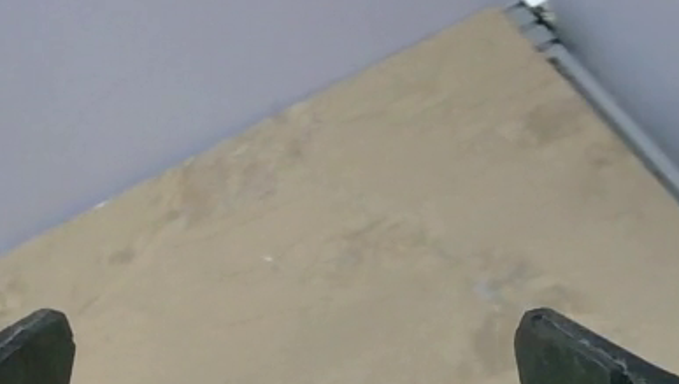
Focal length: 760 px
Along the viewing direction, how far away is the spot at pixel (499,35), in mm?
About 700 millimetres from the camera.
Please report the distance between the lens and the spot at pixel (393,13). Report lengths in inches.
About 27.1 inches from the camera.
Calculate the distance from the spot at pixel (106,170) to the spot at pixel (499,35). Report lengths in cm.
They're about 37.3 centimetres apart.
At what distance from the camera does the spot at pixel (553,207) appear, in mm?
I'd estimate 584 millimetres.
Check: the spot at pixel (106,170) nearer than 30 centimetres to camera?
No.
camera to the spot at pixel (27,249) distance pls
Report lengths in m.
It's about 0.684 metres away.
